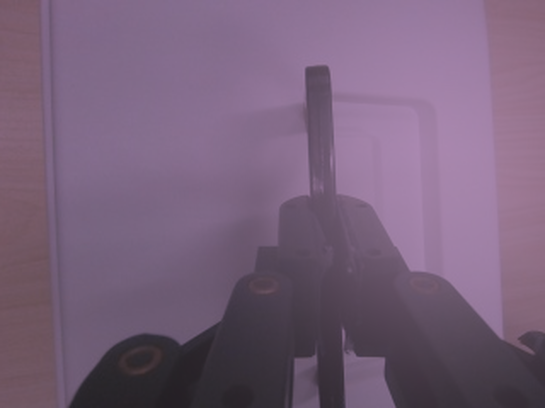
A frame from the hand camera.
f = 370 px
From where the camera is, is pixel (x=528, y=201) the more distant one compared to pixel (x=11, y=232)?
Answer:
Yep.
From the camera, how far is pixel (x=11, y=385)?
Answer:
That's 9.6 in.
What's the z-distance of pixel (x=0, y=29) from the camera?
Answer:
It's roughly 9.1 in from the lens.
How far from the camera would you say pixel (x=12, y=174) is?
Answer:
About 9.3 in.
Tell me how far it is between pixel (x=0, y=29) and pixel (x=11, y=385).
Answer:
I get 8.8 in.
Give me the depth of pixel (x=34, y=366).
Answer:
Depth: 9.7 in.
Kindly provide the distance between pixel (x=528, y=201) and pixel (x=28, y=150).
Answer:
Straight line: 16.8 in.
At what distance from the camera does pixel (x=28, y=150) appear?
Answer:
Pixel (x=28, y=150) sits about 9.4 in away.
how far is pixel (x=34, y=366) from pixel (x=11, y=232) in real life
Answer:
approx 3.5 in
